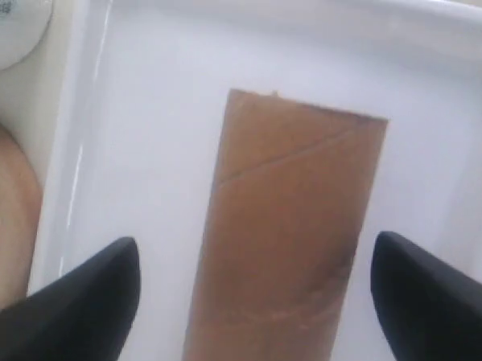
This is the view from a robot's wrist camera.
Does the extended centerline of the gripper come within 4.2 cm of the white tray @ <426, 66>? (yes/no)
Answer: no
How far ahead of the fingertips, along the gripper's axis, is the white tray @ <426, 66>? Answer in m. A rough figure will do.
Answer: about 0.06 m
